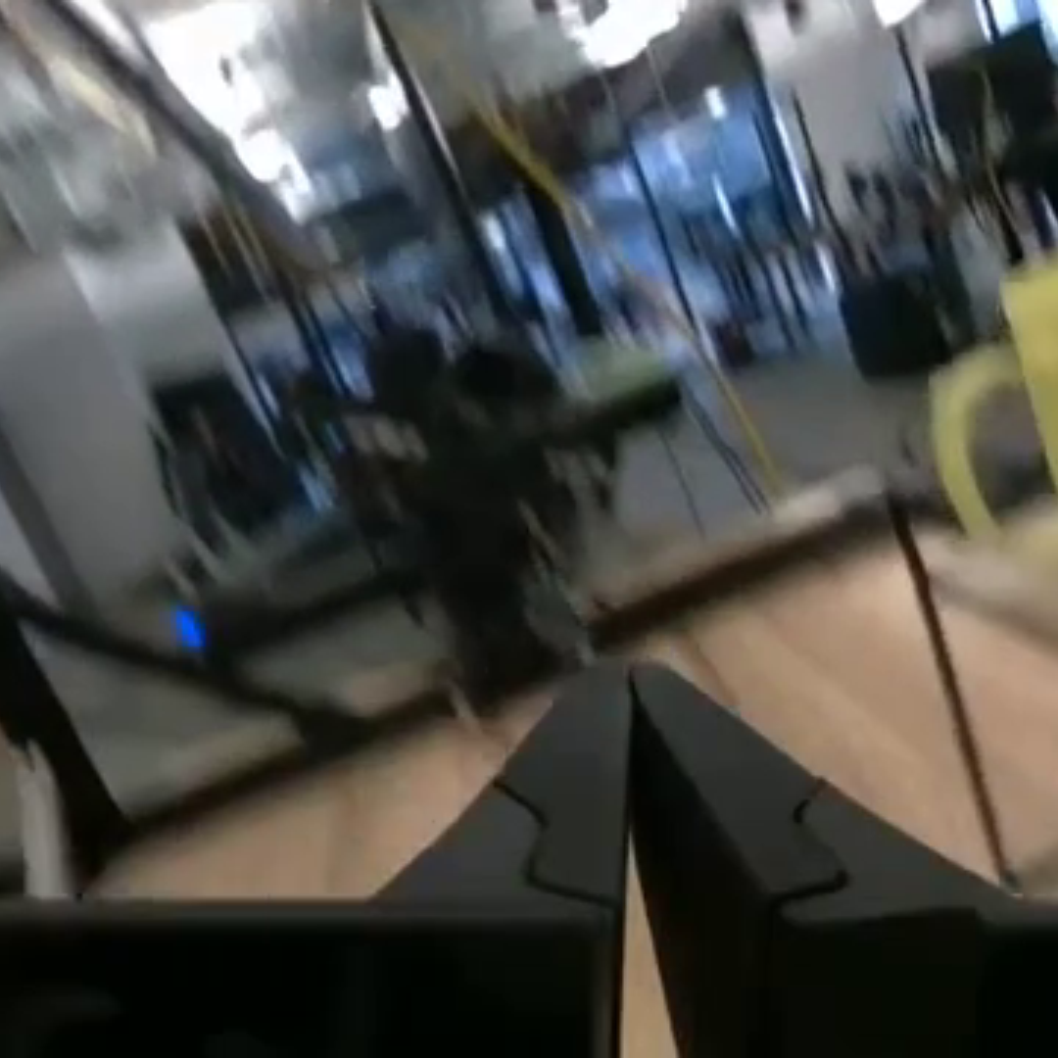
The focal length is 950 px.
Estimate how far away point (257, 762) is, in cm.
78.0
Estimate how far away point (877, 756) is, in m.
0.51
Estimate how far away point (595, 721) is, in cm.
8.8
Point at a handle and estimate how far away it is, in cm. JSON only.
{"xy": [985, 371], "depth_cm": 26.4}
